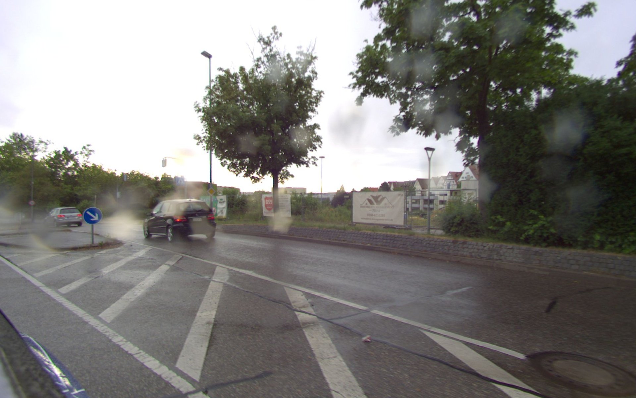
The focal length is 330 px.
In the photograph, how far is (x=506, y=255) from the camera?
7.14 meters

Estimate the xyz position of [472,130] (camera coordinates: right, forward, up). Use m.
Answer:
(5.21, 10.82, 2.13)

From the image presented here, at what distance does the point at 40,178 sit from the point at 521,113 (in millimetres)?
59087

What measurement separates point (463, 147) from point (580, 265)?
17.7 ft

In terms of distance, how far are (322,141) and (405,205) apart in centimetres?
555

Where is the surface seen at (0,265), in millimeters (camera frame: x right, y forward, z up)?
(-7997, 8462, -1692)

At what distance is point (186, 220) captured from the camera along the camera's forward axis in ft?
38.1

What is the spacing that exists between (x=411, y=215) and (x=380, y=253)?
384 inches

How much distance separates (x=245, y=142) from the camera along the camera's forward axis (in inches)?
553

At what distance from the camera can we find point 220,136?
1438 centimetres

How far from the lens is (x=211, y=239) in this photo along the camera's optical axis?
1270 centimetres

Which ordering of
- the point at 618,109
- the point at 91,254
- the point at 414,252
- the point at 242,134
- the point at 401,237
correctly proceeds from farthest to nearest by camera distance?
the point at 242,134
the point at 91,254
the point at 401,237
the point at 414,252
the point at 618,109

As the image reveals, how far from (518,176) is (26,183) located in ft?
188

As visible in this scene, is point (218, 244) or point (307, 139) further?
point (307, 139)

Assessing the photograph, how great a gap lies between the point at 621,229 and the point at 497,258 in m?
2.26

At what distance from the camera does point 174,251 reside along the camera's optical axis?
9989mm

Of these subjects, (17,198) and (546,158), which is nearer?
(546,158)

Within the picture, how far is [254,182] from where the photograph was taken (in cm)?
1606

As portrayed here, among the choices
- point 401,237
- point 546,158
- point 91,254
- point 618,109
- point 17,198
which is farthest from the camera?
point 17,198

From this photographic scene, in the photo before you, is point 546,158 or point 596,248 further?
point 546,158

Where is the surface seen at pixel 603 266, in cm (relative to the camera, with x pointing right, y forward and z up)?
(519, 590, -119)

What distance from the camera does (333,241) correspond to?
10.7 m

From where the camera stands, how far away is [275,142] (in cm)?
1557
